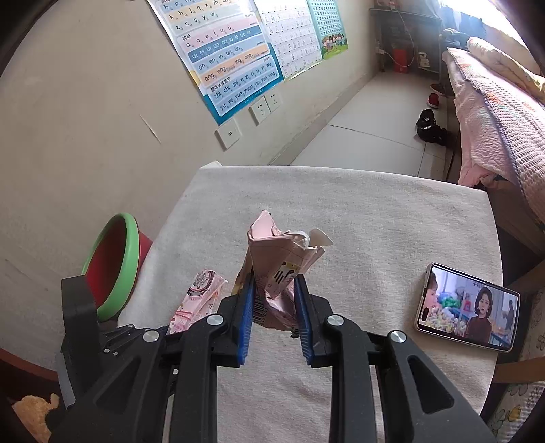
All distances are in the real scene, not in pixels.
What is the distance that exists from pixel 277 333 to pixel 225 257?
0.12m

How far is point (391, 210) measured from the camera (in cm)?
23.5

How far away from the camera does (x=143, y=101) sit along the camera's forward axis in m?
0.41

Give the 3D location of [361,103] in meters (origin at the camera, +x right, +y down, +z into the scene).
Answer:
(0.611, -0.869, 1.156)

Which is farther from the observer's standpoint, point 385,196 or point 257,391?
point 385,196

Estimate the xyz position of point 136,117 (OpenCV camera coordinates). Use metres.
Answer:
(-0.372, -0.307, 0.420)

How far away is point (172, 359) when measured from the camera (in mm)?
62

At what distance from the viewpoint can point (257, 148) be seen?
819 mm

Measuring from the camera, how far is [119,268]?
1.474 ft

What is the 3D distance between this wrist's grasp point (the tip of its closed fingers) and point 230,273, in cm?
14.4

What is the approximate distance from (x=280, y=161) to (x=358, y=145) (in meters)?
0.42

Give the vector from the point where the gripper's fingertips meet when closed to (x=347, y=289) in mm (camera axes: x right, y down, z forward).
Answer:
(78, 26, 77)

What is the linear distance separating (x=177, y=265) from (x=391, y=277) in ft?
0.95

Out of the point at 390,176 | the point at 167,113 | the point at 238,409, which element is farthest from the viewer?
the point at 167,113

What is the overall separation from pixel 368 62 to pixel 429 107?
0.70 metres

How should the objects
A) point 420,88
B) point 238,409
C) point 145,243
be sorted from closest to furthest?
point 238,409
point 145,243
point 420,88

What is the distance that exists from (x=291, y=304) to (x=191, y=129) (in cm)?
64.2

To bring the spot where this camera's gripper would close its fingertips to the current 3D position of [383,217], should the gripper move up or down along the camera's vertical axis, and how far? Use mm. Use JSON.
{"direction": "up", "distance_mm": 53}

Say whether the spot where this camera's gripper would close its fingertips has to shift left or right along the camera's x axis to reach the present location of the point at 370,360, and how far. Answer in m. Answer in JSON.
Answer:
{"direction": "right", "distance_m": 0.036}

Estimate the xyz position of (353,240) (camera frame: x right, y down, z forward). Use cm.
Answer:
(9.4, 1.2, 23.3)

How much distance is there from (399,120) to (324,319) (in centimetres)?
136.2

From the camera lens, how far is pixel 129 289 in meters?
0.29

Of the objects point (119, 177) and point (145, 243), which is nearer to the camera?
point (145, 243)

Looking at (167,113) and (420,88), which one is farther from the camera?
(420,88)

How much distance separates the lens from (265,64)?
63.9 centimetres

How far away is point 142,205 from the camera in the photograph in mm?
549

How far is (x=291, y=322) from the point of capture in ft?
0.36
